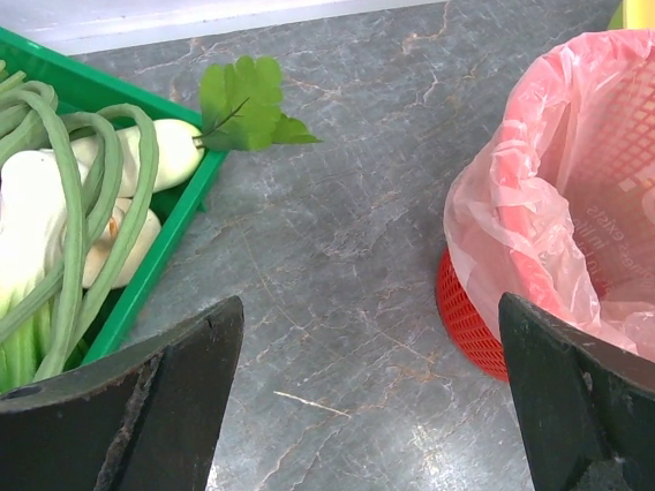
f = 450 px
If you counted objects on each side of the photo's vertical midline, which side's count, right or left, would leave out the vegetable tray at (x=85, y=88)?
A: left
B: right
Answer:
B
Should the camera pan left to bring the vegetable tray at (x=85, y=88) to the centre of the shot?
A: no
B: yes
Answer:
B
